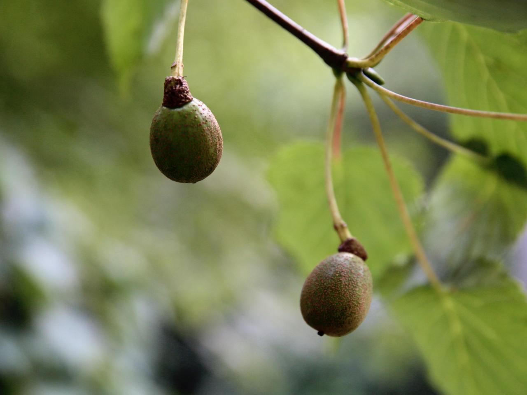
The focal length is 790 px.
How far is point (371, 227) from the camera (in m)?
0.41
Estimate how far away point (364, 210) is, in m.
0.41
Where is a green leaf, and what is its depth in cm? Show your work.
Pixel: (351, 199)
Edge pixels: (270, 182), (398, 216)
Span in the image = sqrt((398 - 270)^2 + (216 - 182)^2) = 132 px
True span ≈ 6.8 cm
Depth = focal length * true span / span in the image = 790 * 6.8 / 132 = 40.7 cm
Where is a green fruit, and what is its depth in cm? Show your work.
Pixel: (185, 135)
Edge pixels: (173, 77), (193, 181)
Span in the image = sqrt((193 - 173)^2 + (181 - 77)^2) = 106 px
True span ≈ 3.5 cm
Depth = focal length * true span / span in the image = 790 * 3.5 / 106 = 26.1 cm
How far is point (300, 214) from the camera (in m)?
0.42
